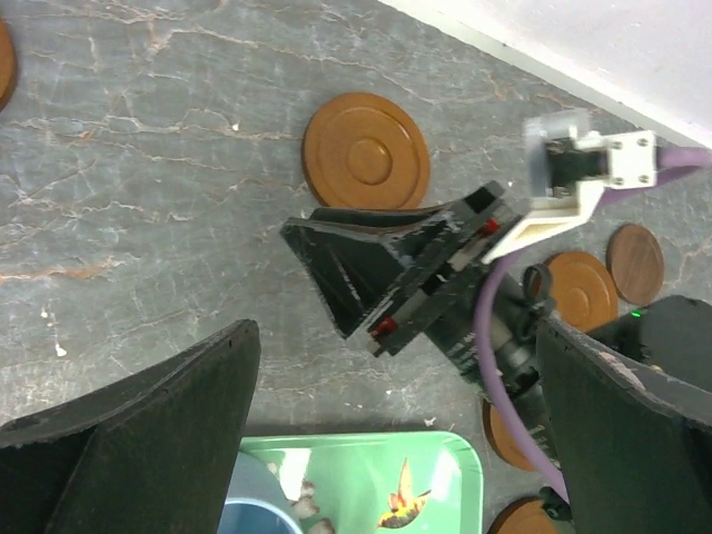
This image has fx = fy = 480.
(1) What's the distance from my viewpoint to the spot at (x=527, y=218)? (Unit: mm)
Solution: 210 millimetres.
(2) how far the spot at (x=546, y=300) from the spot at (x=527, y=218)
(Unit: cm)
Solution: 5.6 centimetres.
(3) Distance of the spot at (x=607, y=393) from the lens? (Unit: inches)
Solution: 3.6 inches.
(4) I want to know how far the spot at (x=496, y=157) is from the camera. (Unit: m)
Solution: 0.450 metres.
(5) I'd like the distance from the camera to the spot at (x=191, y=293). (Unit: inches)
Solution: 13.3 inches.
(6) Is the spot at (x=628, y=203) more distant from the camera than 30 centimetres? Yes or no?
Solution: Yes.
